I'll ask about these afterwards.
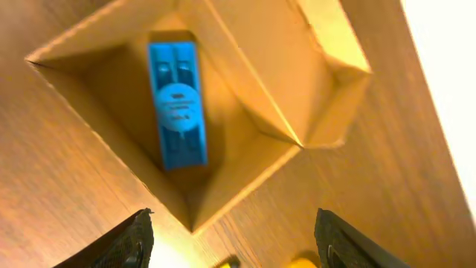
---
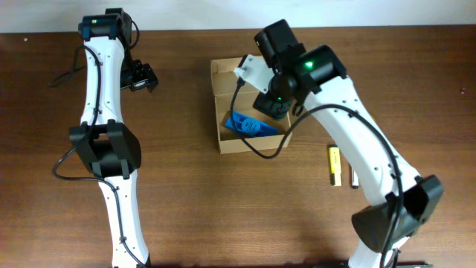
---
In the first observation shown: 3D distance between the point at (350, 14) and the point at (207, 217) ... 337 mm.
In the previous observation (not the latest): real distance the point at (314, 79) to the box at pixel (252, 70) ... 96 mm.
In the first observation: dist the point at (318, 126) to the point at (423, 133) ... 289 mm.
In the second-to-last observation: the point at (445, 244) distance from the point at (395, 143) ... 259 mm.
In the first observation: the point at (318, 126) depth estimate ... 251 mm.
